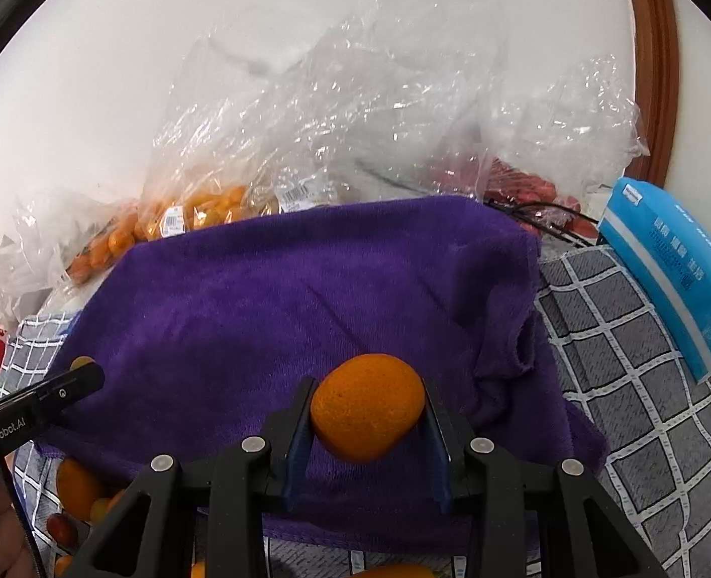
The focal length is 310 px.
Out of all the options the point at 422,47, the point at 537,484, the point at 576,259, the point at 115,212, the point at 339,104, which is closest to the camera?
the point at 537,484

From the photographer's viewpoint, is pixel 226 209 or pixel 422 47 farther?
pixel 226 209

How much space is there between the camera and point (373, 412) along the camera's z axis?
8.6 centimetres

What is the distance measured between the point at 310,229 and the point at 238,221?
0.064 meters

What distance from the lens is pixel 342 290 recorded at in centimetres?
20.5

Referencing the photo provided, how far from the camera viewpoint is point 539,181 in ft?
0.804

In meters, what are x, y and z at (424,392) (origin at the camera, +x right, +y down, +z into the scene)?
(0.023, 0.034, 0.098)

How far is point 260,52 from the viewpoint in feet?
0.879

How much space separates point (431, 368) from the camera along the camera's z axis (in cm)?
14.9

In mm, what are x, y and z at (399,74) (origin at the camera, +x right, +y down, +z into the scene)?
(28, -147, 172)

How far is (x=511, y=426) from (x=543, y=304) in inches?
3.75

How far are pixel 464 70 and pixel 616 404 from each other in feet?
0.710

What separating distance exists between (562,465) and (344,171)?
0.246 metres

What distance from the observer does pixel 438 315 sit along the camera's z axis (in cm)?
17.2

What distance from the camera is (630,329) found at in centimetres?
13.5

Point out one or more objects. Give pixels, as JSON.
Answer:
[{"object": "grey checked cloth", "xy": [638, 393]}, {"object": "blue tissue pack", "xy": [684, 278]}]

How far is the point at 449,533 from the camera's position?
8.0 cm

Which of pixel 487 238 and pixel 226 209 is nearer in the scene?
pixel 487 238
